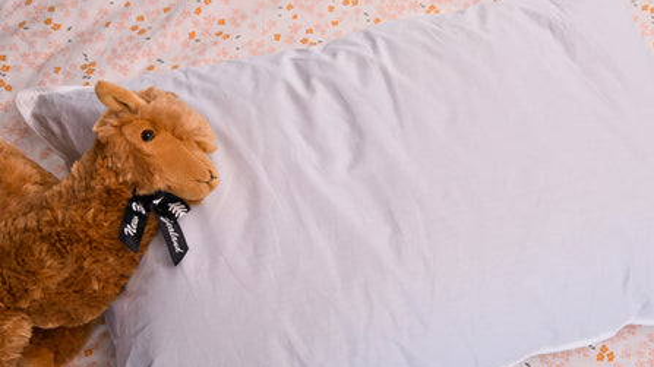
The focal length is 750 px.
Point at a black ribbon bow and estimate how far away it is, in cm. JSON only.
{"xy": [164, 220], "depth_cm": 63.9}
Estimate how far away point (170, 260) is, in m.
0.649
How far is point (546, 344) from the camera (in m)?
0.668
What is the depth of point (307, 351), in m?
0.612
